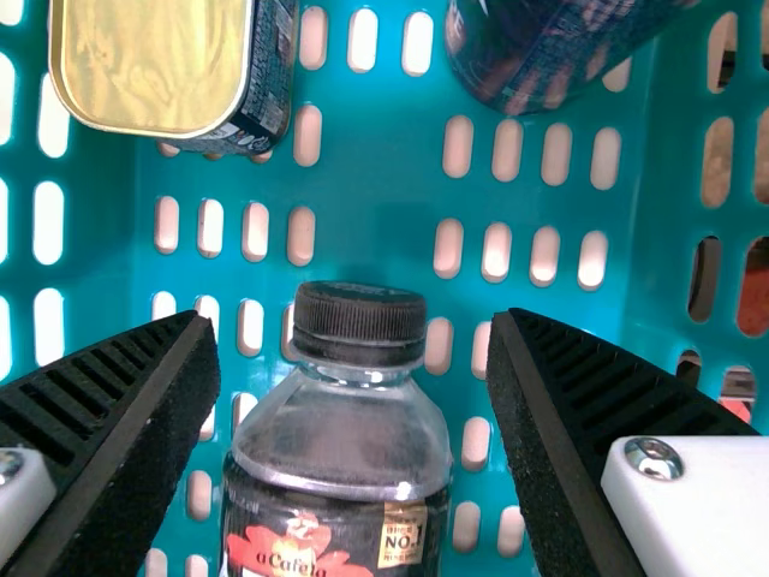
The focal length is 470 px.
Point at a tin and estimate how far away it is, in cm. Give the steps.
Location: (150, 60)
Edge pixels: (51, 77), (292, 77)
Size in pixels = 292 - 51 = 241 px
Physical size ≈ 7.0 cm
Depth = focal length · physical size / size in pixels = 470 · 7.0 / 241 = 13.7 cm
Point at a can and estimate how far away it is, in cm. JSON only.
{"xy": [547, 48], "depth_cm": 11.2}
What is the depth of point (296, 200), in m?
0.178
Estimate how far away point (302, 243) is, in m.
0.180
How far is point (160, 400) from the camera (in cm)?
8.7
